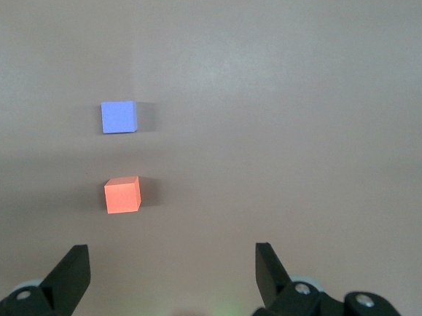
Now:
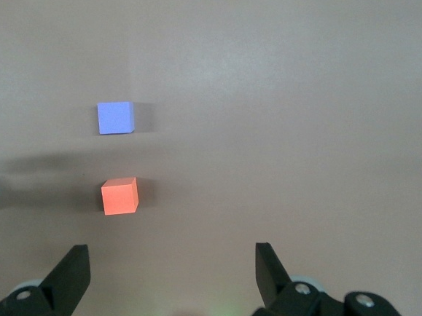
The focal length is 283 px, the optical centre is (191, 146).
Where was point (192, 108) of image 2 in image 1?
[194, 108]
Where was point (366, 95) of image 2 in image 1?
[366, 96]
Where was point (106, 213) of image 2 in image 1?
[109, 212]
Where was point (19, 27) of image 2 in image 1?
[24, 27]
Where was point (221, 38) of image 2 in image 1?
[223, 39]
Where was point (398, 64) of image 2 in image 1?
[398, 65]
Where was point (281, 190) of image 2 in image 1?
[283, 190]
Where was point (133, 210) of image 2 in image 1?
[136, 209]
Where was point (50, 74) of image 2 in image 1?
[54, 74]
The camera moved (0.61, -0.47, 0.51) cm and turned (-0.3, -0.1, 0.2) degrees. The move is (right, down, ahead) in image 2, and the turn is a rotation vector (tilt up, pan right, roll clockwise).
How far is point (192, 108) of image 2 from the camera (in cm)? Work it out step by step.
In image 1: (194, 108)
Lens distortion: small
Corrected for the turn = (194, 108) rotated by (0.3, 0.1, -0.2) degrees = (194, 106)
Parallax in x = 194 - 192 = 2 px, too small to triangulate
Depth ~ 61.4 cm
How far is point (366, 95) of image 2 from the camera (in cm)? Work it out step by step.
In image 1: (366, 96)
Lens distortion: small
Corrected for the turn = (366, 96) rotated by (0.3, 0.1, -0.2) degrees = (367, 94)
Parallax in x = 367 - 366 = 1 px, too small to triangulate
Depth ~ 62.8 cm
